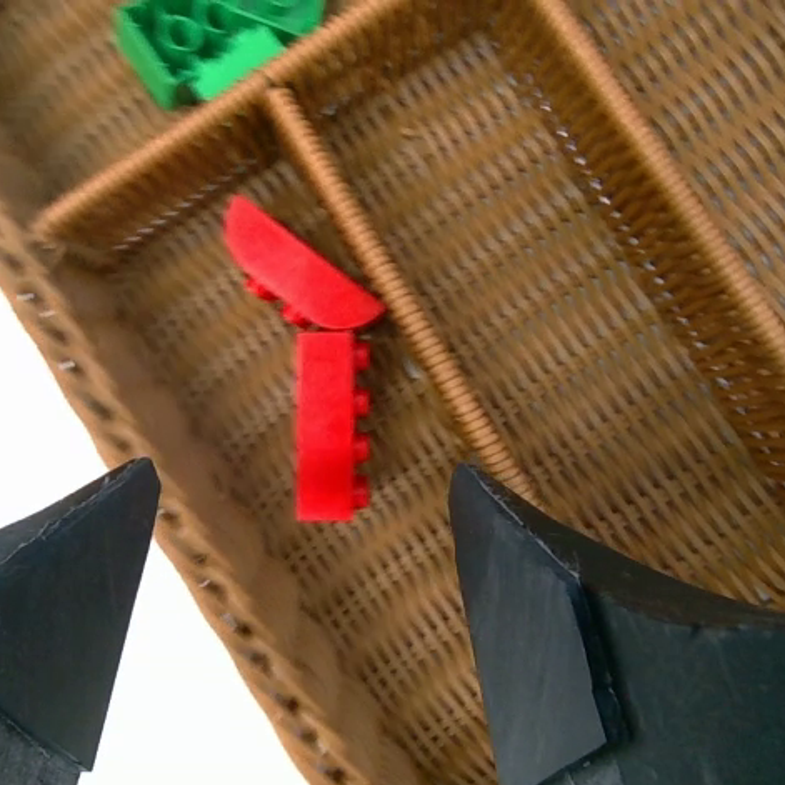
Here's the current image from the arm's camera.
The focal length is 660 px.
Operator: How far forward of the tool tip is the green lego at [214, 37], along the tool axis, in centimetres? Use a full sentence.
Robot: The green lego at [214, 37] lies ahead of the gripper tips, along the gripper axis, by 16.1 centimetres.
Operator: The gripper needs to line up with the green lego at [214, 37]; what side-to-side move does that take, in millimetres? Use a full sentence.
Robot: Lining my fingers up with the green lego at [214, 37] takes a sideways move of 34 millimetres left.
